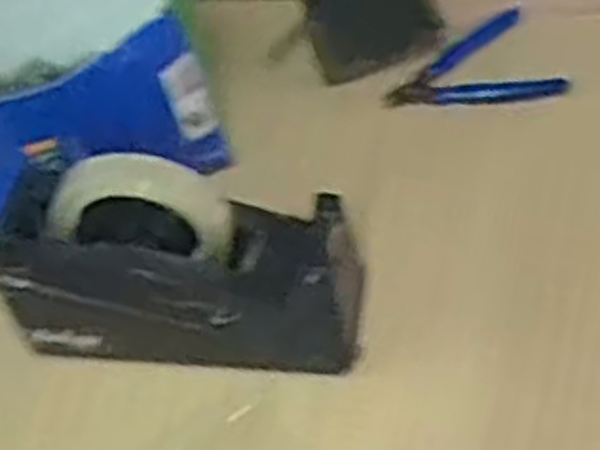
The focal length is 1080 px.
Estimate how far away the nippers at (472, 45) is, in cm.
76.0
